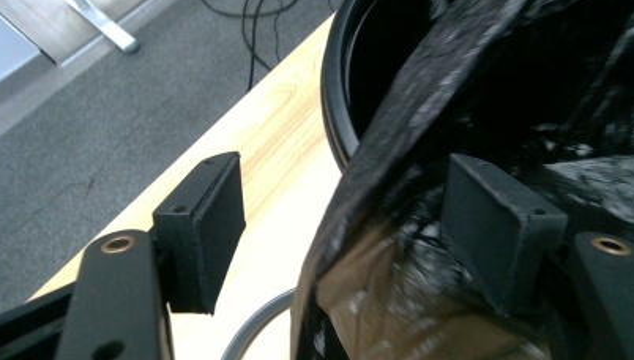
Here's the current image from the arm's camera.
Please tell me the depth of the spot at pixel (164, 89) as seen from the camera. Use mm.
1333mm
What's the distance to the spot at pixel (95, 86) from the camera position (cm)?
137.0cm
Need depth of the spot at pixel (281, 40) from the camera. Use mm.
1397mm
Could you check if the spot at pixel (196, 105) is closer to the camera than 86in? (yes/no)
yes
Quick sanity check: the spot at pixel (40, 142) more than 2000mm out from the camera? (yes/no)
no
